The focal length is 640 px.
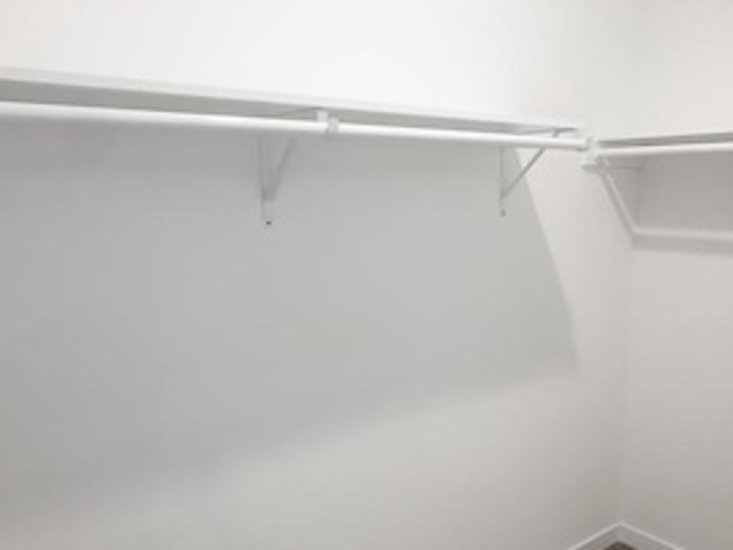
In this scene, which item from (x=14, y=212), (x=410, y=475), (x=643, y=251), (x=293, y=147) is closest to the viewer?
(x=14, y=212)

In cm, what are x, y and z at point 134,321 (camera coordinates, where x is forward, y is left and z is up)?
(143, 47, -11)

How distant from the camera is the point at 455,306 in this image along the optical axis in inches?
74.1

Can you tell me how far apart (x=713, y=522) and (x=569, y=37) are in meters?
1.76

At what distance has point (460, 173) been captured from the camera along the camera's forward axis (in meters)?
1.85

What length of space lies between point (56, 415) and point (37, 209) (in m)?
0.41

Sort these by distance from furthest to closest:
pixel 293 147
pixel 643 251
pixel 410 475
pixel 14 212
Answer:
pixel 643 251, pixel 410 475, pixel 293 147, pixel 14 212

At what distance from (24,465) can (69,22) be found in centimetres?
85

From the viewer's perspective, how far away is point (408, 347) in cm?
180

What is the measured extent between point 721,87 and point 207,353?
1.79 meters

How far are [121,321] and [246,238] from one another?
322 millimetres

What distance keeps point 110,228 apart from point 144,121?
1.09ft

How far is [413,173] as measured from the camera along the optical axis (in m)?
1.76

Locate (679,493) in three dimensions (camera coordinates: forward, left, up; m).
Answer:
(2.22, -1.18, -0.83)

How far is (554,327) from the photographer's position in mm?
2121

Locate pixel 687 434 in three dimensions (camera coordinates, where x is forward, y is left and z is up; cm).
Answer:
(218, -119, -59)

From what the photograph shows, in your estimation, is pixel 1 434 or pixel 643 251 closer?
pixel 1 434

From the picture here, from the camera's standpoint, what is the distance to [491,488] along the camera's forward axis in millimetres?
2037

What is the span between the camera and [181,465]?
150 cm

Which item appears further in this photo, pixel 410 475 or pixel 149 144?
pixel 410 475

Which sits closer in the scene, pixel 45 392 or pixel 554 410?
pixel 45 392

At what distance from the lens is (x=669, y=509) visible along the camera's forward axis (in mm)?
2262

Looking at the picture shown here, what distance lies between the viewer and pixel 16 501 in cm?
134
